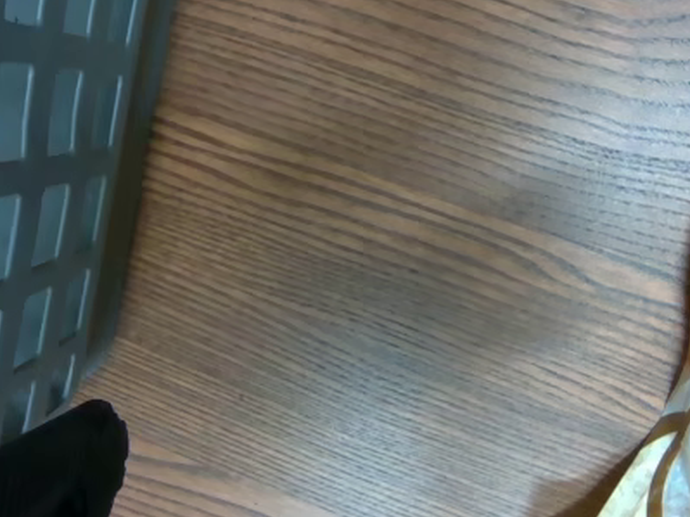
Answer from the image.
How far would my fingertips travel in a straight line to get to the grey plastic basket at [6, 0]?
Roughly 5 inches.
